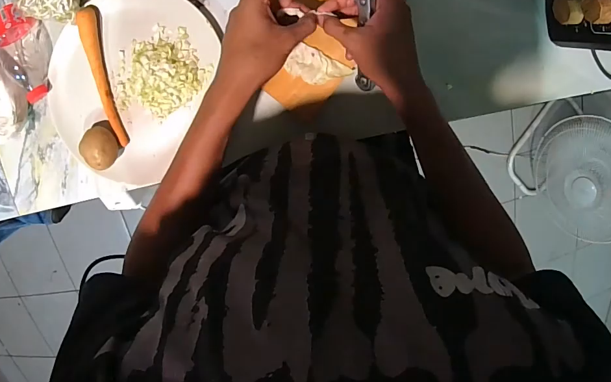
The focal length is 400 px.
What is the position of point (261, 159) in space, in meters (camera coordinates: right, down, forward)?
(-0.046, -0.033, 0.421)

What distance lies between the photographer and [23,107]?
44.6cm

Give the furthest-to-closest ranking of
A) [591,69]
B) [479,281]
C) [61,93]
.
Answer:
1. [591,69]
2. [61,93]
3. [479,281]

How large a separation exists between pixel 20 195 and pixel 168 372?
1.648 feet

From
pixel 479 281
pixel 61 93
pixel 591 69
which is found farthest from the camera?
pixel 591 69

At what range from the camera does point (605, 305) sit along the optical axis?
1.928 metres

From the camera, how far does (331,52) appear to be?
18.39 inches

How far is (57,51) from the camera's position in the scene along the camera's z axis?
43.3cm

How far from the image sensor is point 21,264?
155.6 cm

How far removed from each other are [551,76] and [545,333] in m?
0.456

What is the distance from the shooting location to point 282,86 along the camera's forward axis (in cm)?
47.8

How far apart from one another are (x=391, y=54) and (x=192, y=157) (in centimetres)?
21.5

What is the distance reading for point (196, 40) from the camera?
0.456m

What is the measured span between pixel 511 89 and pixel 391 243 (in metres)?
0.372

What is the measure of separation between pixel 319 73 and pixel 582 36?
14.51 inches

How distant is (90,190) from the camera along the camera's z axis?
52.7 cm

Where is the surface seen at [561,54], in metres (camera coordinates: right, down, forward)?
(0.391, -0.204, 0.494)

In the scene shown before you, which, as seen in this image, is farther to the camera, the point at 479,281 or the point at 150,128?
the point at 150,128

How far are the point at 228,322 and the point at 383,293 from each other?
0.096m

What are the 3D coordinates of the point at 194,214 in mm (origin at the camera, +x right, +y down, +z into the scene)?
(-106, 23, 373)

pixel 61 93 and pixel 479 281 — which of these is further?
pixel 61 93

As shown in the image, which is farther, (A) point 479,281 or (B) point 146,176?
(B) point 146,176

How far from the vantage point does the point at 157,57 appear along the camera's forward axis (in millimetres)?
446
